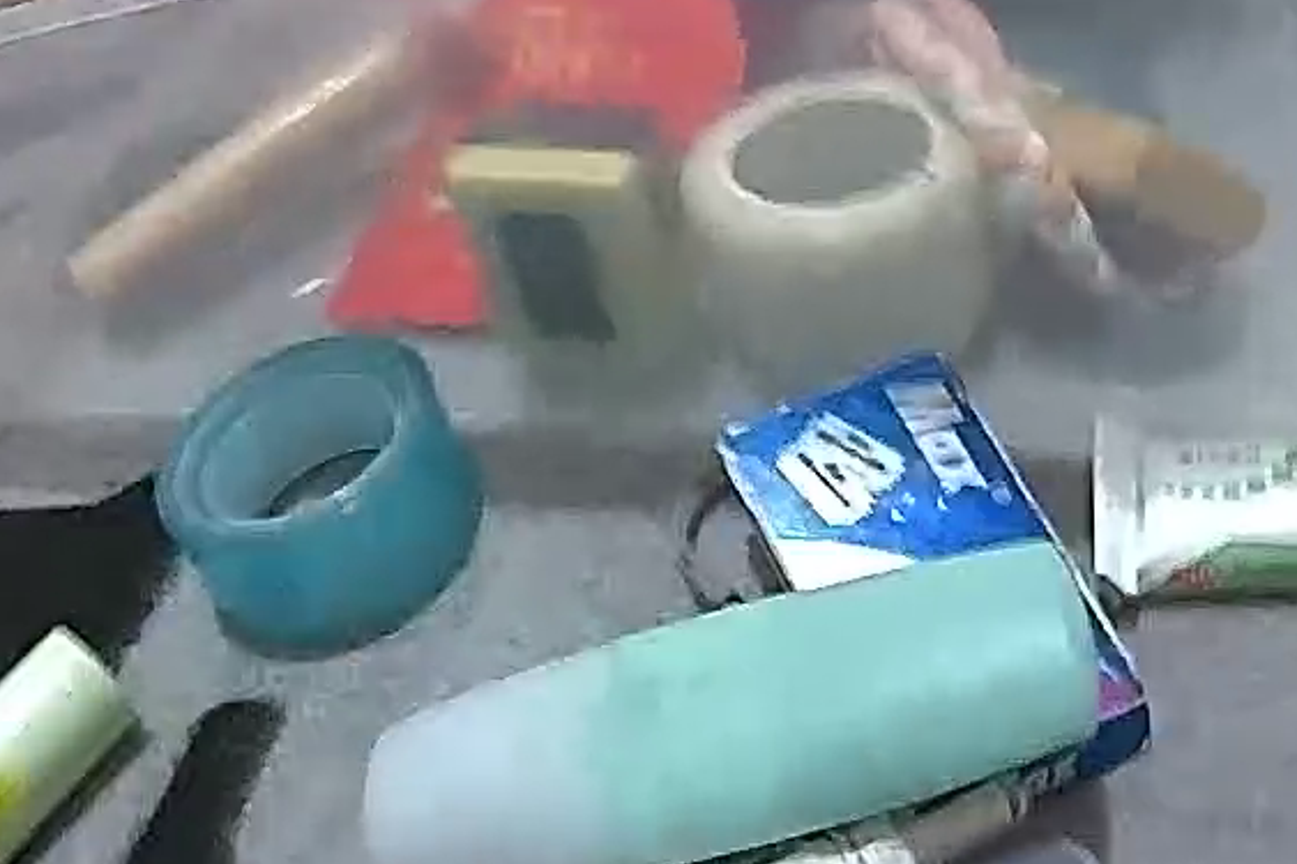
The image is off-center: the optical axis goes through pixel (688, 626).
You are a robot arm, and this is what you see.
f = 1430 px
<question>How is the teal tape roll positioned relative to the camera? Give its x, y, z in cm, where the axes are x right, y down, z forward.</question>
<answer>-3.9, -1.3, 16.4</answer>
<question>Estimate where the teal bottle is relative to the camera in 3D, returning x, y, z in cm with axes x right, y down, z forward.</question>
<answer>0.5, 1.2, 12.7</answer>
